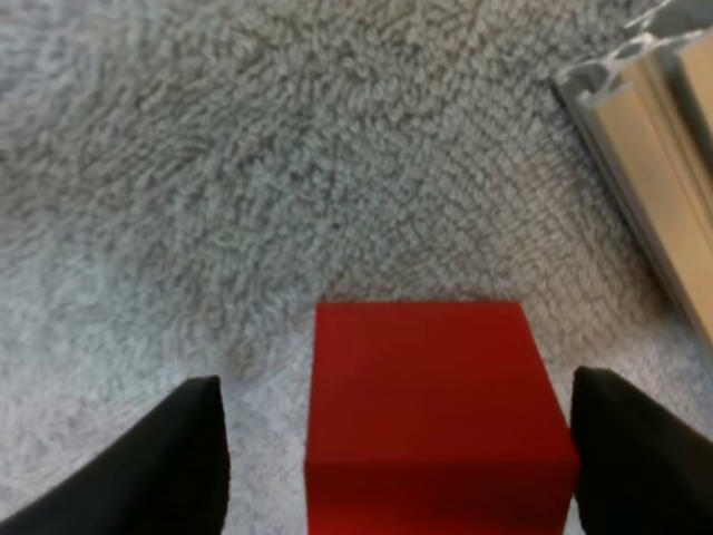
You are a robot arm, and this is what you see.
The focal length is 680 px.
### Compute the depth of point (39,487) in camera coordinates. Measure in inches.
approximately 6.0 inches

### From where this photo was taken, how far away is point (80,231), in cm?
approximately 12.2 centimeters

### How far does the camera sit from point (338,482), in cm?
approximately 9.5 centimeters

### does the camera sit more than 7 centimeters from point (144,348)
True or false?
true

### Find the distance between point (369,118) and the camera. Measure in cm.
approximately 11.4 centimeters

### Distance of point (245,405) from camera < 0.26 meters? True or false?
true

